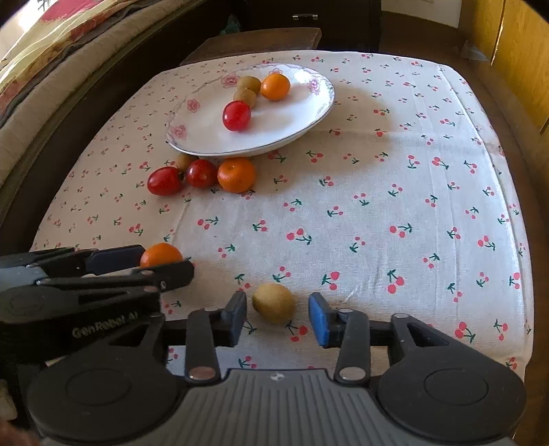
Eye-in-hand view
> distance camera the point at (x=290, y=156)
9 in.
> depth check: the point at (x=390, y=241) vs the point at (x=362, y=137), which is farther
The point at (x=362, y=137).
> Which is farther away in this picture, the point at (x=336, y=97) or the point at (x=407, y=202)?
The point at (x=336, y=97).
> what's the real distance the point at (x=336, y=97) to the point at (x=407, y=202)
7 in.
